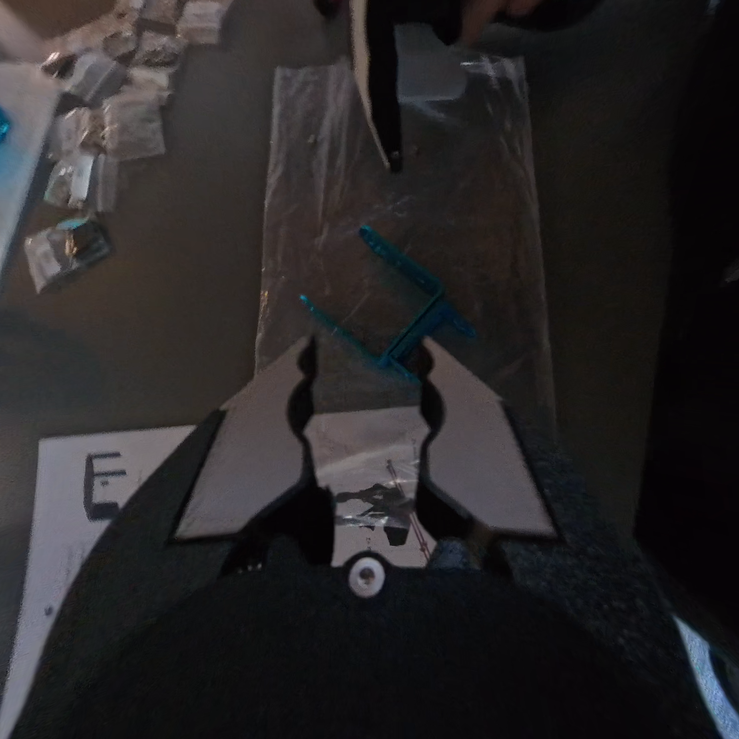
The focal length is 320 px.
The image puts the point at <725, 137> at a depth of 17 cm.
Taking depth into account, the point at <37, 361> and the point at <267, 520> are 26 cm apart.
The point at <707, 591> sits 16 cm from the camera.
